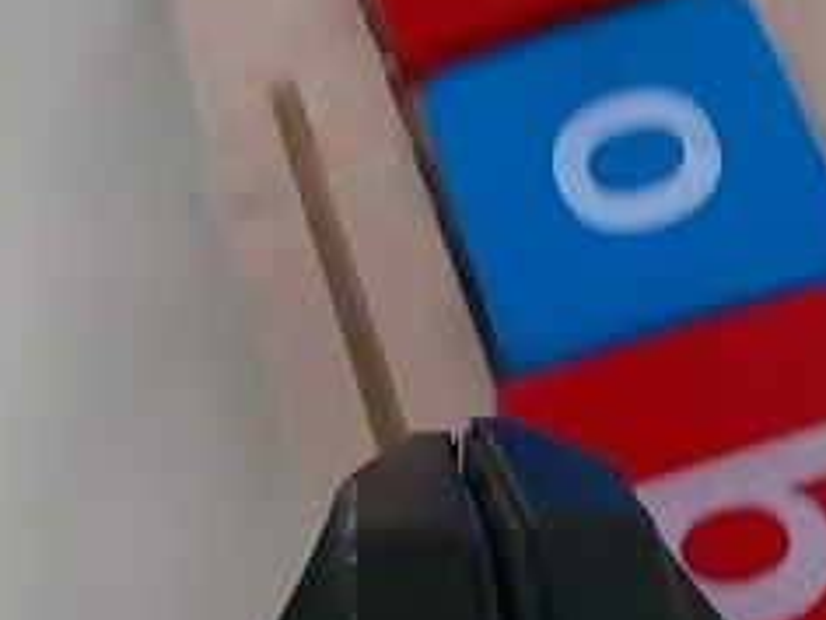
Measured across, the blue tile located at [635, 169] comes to 34mm.
